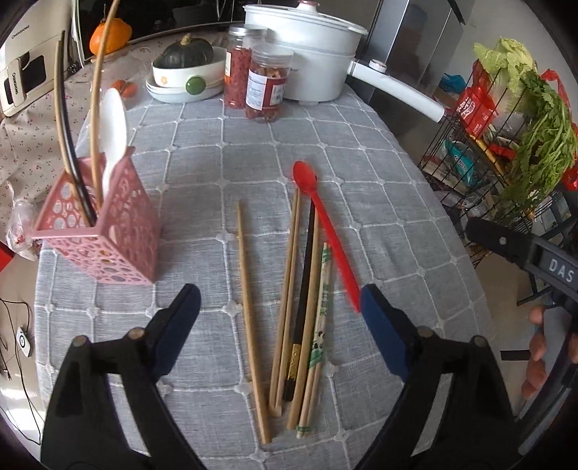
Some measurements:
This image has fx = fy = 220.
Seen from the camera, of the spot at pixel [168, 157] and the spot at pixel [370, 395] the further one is the spot at pixel [168, 157].
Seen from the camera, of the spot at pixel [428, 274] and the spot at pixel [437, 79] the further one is the spot at pixel [437, 79].
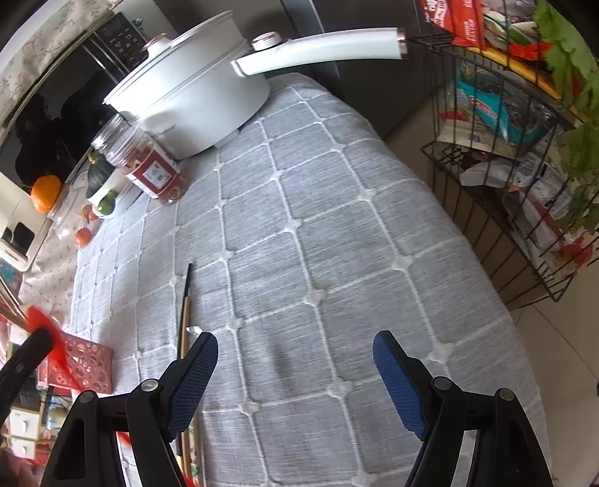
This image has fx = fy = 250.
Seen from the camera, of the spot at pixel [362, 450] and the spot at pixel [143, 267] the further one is the spot at pixel [143, 267].
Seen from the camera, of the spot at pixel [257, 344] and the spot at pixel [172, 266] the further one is the spot at pixel [172, 266].
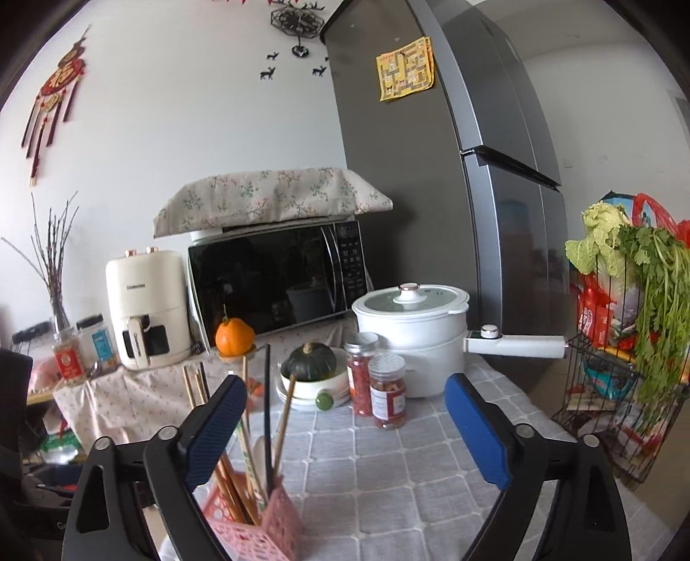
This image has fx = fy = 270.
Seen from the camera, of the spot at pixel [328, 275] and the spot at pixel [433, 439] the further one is the spot at pixel [328, 275].
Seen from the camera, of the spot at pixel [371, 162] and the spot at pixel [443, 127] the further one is the spot at pixel [371, 162].
